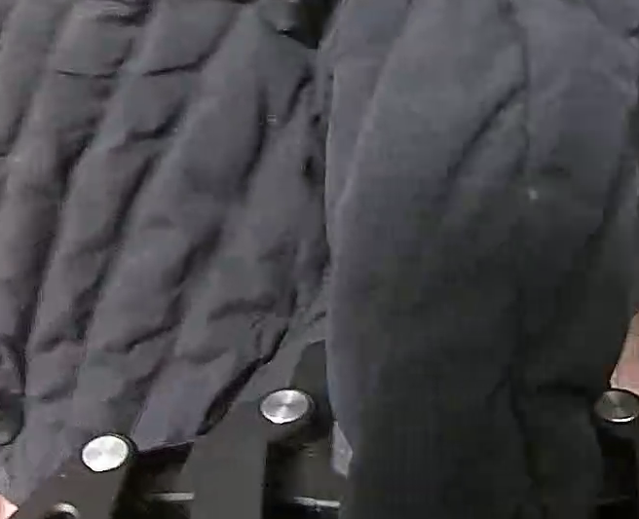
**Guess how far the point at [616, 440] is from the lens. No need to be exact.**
about 3 in

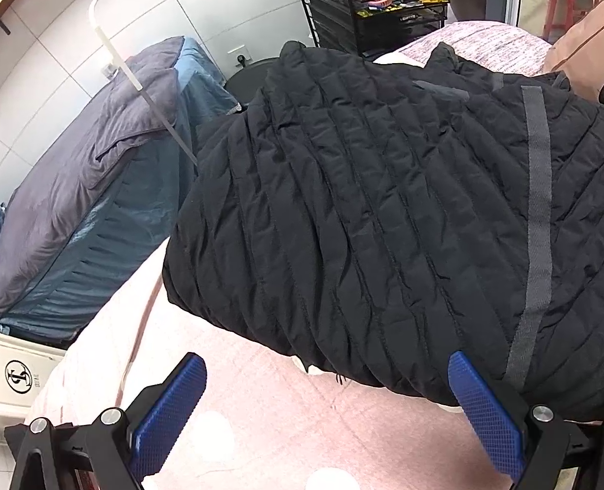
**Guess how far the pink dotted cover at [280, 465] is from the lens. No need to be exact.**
about 14 in

